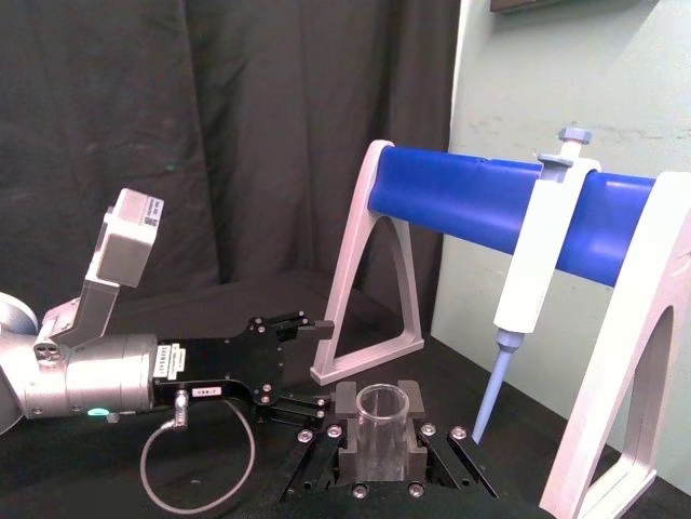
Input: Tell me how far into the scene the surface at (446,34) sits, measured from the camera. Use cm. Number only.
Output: 80.4
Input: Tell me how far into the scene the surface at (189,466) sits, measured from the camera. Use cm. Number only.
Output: 38.2
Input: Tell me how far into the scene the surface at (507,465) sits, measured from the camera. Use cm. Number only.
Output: 40.1
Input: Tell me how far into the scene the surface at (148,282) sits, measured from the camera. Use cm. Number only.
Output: 71.1
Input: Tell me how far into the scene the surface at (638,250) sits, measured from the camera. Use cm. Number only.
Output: 24.6
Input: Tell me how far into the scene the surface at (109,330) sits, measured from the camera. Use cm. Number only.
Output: 62.1
